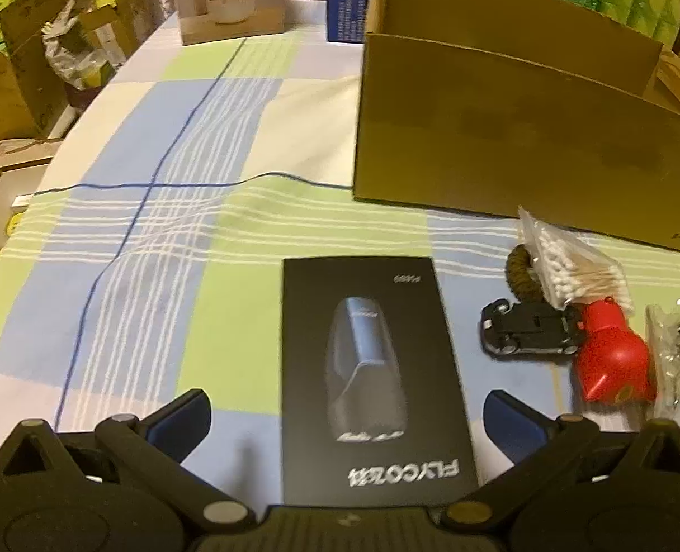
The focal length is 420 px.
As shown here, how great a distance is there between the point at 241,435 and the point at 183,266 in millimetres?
117

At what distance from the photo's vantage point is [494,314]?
0.227 metres

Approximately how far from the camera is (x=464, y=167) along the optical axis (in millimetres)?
262

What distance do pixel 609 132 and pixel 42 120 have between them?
1.187 metres

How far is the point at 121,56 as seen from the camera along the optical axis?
0.827 metres

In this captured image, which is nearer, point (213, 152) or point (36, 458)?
point (36, 458)

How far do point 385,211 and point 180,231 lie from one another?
0.145 m

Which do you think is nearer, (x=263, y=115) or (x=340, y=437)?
(x=340, y=437)

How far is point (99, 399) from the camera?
200 millimetres

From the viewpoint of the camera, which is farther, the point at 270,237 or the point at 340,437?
the point at 270,237

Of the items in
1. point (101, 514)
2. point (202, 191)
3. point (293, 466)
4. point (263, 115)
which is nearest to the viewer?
point (101, 514)

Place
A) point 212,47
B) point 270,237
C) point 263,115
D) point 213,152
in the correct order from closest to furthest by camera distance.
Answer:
point 270,237 < point 213,152 < point 263,115 < point 212,47

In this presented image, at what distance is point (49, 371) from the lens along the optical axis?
0.206 metres

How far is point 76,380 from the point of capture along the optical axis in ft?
0.674

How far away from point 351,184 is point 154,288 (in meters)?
0.159

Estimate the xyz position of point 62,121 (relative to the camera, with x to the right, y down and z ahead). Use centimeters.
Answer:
(-76.3, -43.3, 90.7)

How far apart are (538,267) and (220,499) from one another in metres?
0.216

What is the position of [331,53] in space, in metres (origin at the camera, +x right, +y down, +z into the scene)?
(-0.011, -0.260, 0.440)

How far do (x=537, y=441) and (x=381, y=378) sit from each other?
0.277ft

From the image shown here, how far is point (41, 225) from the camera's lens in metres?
0.275

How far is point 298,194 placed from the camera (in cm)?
29.9

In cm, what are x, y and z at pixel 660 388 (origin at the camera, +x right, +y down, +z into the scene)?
(16.7, 5.7, 16.4)

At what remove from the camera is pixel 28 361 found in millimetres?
208
